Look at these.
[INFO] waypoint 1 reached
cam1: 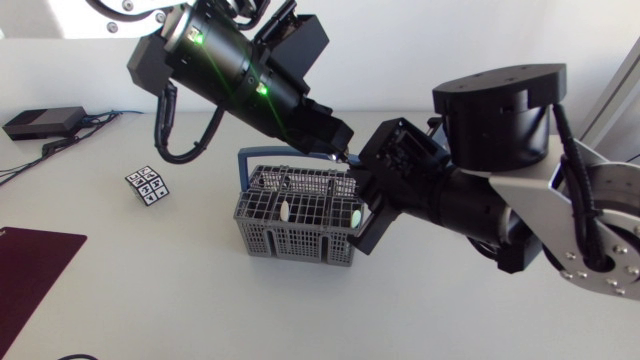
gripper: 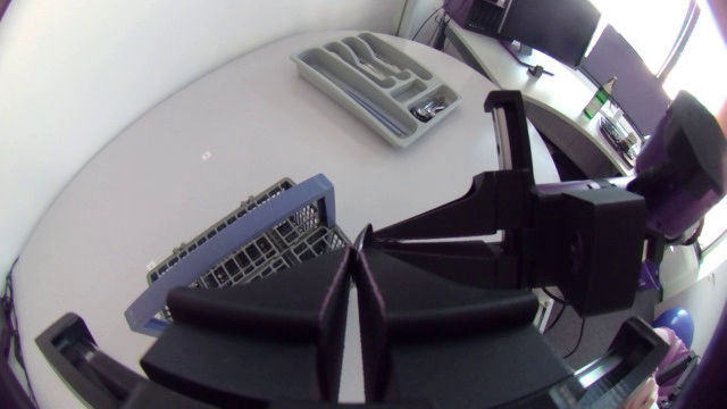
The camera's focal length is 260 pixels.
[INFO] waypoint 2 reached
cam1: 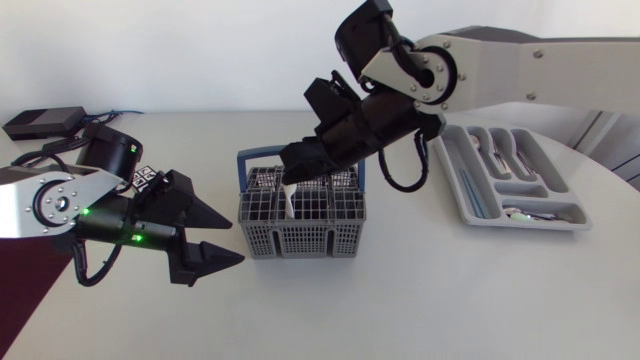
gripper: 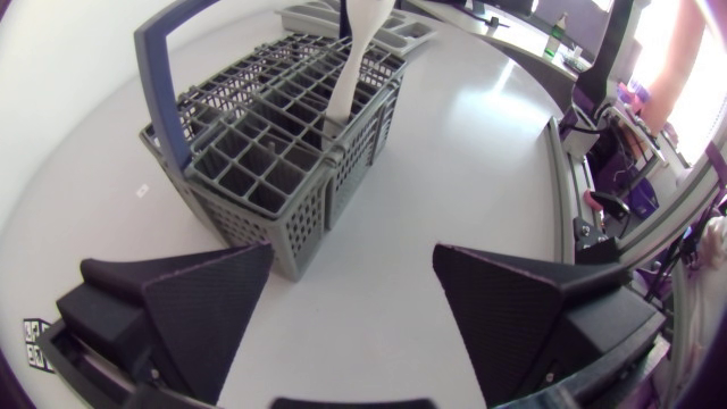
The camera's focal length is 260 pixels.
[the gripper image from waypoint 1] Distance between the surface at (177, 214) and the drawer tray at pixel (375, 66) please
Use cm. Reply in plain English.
Straight-line distance, the surface at (177, 214) to the drawer tray at pixel (375, 66): 59.6 cm.
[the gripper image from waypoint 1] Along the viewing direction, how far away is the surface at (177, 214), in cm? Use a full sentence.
Along the camera's viewing axis, the surface at (177, 214) is 37.3 cm out.
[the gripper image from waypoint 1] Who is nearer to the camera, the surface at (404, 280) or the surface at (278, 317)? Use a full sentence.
Weighing the surface at (404, 280) against the surface at (278, 317) for camera distance, the nearer is the surface at (278, 317).
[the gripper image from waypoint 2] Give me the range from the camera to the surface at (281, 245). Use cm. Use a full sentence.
The camera sees the surface at (281, 245) at a depth of 14.8 cm.
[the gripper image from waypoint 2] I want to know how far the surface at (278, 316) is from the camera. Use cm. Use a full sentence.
The depth at the surface at (278, 316) is 19.6 cm.
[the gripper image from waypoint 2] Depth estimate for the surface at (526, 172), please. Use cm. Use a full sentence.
In camera coordinates, the surface at (526, 172) has a depth of 34.1 cm.
